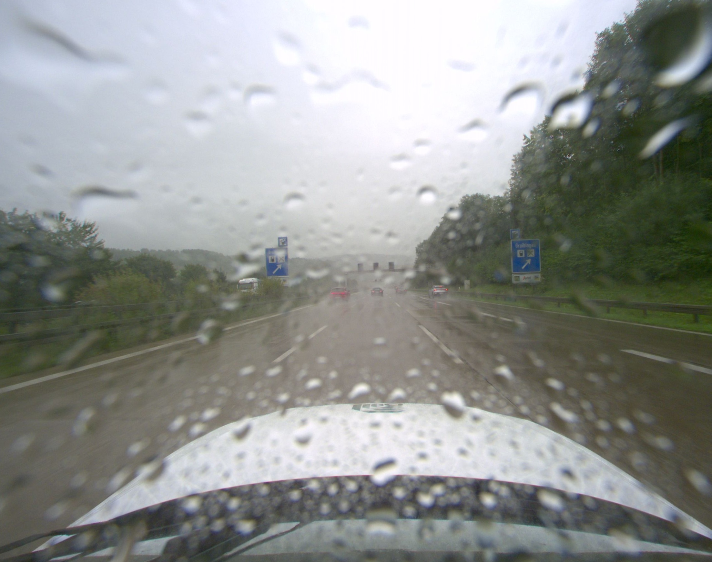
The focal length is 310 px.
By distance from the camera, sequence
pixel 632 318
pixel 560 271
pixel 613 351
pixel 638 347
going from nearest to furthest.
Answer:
pixel 613 351
pixel 638 347
pixel 632 318
pixel 560 271

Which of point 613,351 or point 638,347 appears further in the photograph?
point 638,347

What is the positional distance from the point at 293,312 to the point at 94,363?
65.2 ft

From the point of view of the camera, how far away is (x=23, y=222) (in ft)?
97.0

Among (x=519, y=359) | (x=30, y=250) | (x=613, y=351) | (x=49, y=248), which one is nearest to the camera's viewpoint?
(x=519, y=359)

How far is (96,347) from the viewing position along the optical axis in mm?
8062

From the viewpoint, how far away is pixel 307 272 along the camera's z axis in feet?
92.3

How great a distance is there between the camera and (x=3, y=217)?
2769cm

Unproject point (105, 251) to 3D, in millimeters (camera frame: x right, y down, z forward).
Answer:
(-28416, -3265, 37415)

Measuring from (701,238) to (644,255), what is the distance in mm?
2759

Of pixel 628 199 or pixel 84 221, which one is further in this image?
pixel 84 221

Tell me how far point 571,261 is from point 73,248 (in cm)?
5036

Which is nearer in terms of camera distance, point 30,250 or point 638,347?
point 638,347

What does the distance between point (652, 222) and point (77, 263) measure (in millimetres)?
47586

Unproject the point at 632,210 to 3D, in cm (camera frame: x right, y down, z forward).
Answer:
(1537, -388, 1655)

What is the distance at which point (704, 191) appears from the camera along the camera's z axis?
14615 mm

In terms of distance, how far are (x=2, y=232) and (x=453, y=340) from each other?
1446 inches

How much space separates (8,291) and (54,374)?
32.1 meters

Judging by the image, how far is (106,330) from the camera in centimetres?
846

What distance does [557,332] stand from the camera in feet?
80.4

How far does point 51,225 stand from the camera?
109 feet

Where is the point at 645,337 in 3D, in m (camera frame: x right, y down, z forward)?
(7.96, 1.52, 8.12)

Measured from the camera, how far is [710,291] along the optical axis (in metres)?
12.5
